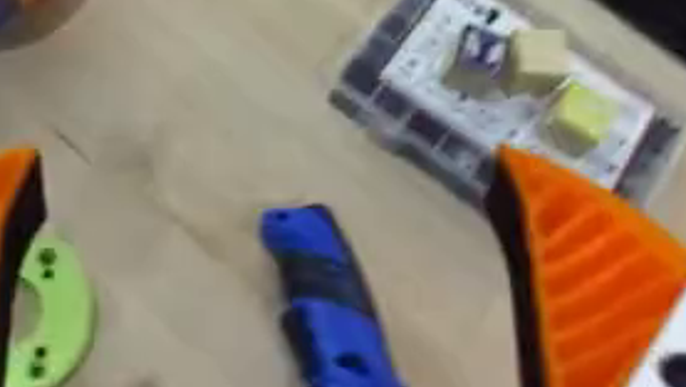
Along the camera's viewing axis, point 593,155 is 553 mm out.
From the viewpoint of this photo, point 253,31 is 562 mm away.
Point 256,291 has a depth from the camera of 510 mm.
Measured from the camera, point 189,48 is 546 mm away.
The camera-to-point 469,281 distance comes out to 548 mm.
